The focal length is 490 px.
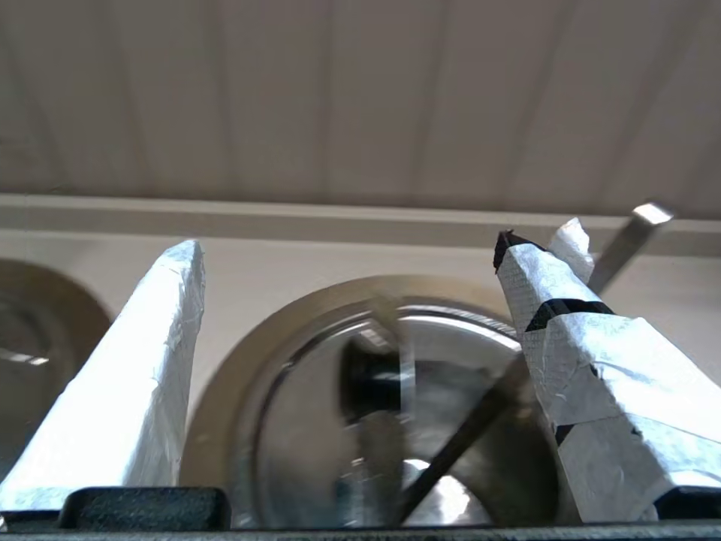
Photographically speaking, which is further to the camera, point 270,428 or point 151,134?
point 151,134

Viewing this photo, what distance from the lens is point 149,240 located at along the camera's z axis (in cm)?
37.9

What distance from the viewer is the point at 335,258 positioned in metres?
0.39

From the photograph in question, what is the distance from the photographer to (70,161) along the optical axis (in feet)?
1.23

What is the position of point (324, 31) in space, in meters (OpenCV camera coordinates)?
(-0.023, -0.152, 0.307)

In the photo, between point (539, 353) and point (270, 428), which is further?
point (270, 428)

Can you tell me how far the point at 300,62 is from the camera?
0.32 m

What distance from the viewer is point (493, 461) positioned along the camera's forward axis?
0.902ft

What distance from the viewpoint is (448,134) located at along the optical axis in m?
0.36

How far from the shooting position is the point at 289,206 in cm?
38.6

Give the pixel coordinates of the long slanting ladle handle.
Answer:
(628, 233)

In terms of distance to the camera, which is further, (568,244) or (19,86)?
(19,86)

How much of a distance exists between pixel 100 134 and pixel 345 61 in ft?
0.65

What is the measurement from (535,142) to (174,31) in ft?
0.86

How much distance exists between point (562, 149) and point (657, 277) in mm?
127

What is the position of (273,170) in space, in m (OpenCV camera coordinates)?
(-0.070, -0.080, 0.382)

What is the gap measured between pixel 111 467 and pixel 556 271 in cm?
8.9

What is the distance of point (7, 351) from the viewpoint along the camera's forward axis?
266 millimetres

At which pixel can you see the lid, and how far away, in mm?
(313, 421), 271 mm
